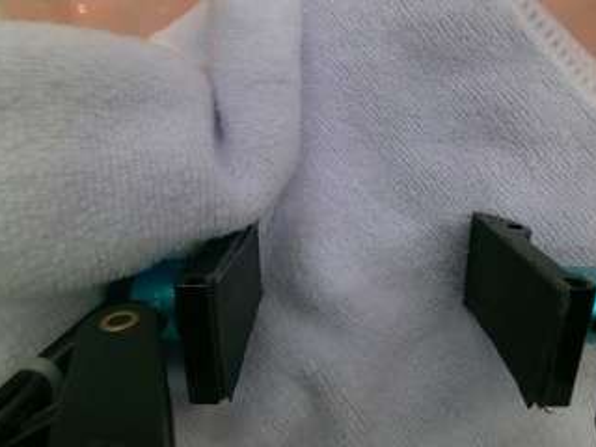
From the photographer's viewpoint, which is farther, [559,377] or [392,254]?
[392,254]

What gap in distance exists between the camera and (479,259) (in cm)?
9.5

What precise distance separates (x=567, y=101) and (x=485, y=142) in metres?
0.02

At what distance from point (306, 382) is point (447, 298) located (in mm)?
45

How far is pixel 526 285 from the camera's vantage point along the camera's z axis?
0.249 ft

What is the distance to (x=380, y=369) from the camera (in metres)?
0.11

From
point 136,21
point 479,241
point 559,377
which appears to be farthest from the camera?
point 136,21

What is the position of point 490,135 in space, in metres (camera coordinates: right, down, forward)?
(0.051, -0.024, 0.104)

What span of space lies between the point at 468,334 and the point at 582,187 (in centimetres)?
4.8

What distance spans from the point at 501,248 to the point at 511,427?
5.4 cm

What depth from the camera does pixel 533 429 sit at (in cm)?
10.2

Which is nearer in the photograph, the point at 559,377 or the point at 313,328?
the point at 559,377

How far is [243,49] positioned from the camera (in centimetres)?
9.3

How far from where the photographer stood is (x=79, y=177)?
7.7cm

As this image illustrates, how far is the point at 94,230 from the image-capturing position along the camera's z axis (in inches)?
3.09

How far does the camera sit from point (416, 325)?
0.358 ft

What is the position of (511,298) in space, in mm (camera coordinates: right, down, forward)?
(45, 16, 81)

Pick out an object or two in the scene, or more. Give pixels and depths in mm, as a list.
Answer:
- towel [377, 168]: 111 mm
